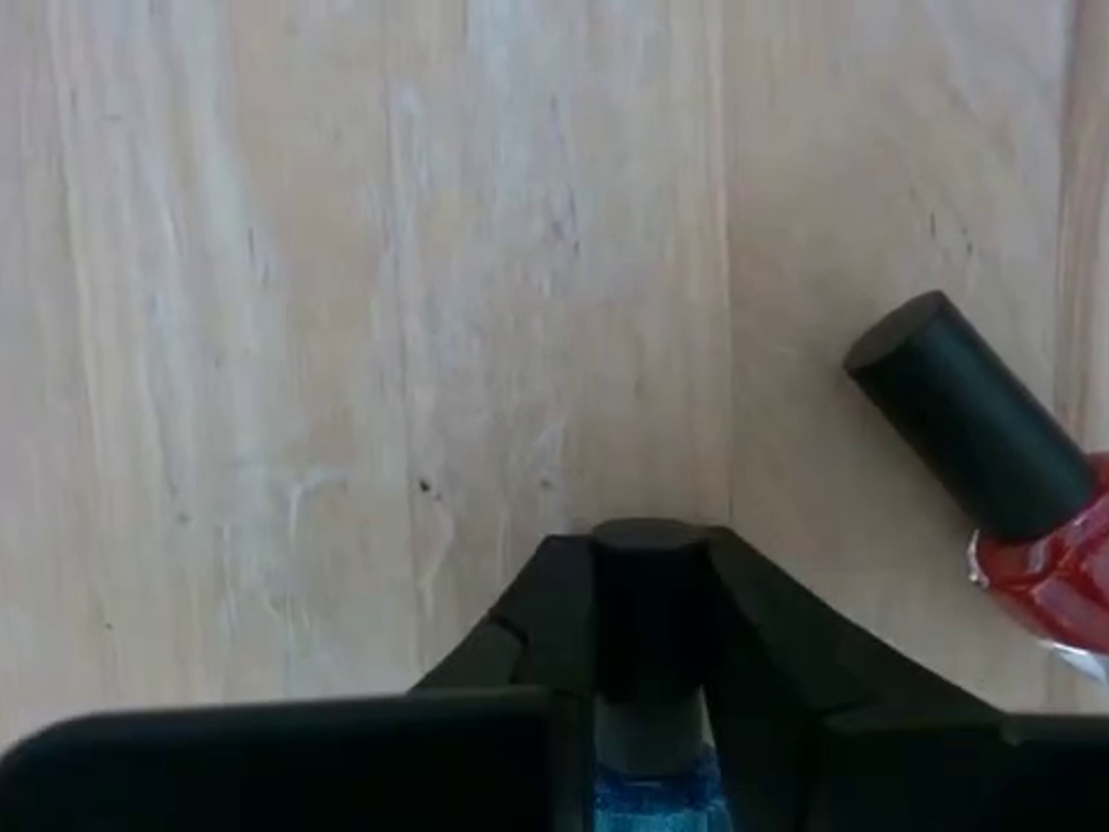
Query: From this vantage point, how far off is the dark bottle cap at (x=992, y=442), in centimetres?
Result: 8.2 centimetres
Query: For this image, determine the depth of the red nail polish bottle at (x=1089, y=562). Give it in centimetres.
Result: 8.5 centimetres
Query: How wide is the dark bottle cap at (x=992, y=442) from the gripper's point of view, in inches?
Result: 0.5 inches
